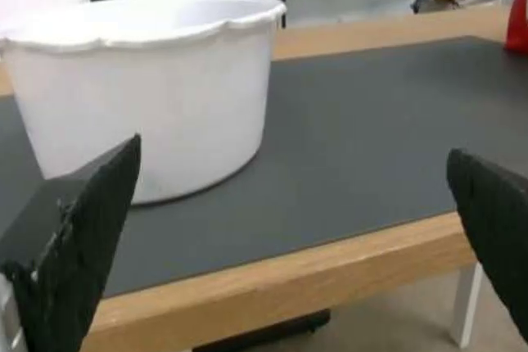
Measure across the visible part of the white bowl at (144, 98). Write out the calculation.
Actual size ≈ 18.7 cm
Edges: (22, 116), (268, 80)
Size in the image = √((268 - 22)² + (116 - 80)²) = 249 px
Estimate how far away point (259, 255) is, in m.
0.26
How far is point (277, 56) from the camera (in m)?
0.67
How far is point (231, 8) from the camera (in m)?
0.41
